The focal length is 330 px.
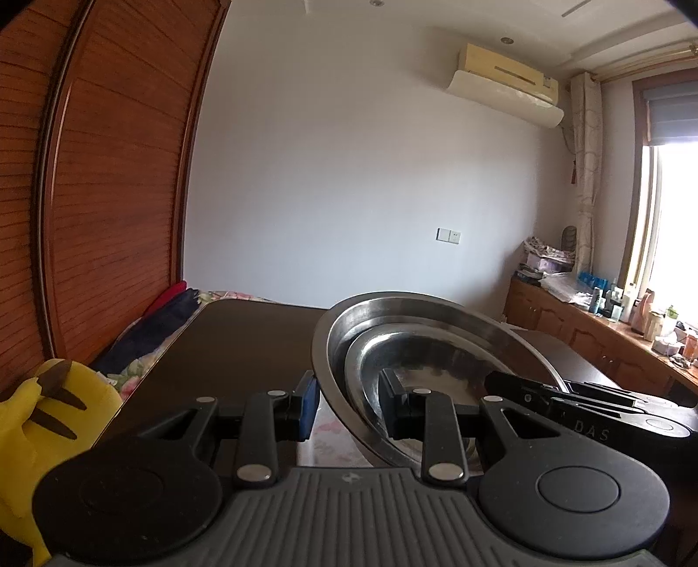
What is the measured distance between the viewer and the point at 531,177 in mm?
2045

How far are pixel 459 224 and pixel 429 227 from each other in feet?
0.75

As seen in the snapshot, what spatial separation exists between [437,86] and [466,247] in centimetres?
119.9

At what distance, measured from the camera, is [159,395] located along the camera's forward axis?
27.2 centimetres

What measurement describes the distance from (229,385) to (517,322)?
7.327ft

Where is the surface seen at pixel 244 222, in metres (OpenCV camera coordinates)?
(-0.752, -0.548, 2.101)

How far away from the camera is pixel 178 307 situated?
1.09m

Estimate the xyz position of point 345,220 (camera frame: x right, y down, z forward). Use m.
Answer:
(-0.050, -0.542, 2.129)

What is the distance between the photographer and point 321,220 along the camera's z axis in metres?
2.12

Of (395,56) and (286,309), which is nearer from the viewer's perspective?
(286,309)

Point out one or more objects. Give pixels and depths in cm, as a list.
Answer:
- smaller round stainless-steel bowl (436, 362): 21.3 cm
- cream wall-mounted air conditioner (506, 83): 167.7 cm
- large round stainless-steel basin (436, 309): 22.6 cm
- long dark brown wooden table (235, 344): 39.8 cm

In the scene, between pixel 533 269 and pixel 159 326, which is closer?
pixel 159 326

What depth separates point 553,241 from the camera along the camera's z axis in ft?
7.17

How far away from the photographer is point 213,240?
6.976 feet

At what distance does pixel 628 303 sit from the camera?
4.521ft

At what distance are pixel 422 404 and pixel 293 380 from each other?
0.27 meters

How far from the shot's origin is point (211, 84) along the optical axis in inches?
69.91

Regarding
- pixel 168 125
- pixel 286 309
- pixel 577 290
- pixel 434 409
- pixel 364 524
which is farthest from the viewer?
pixel 577 290
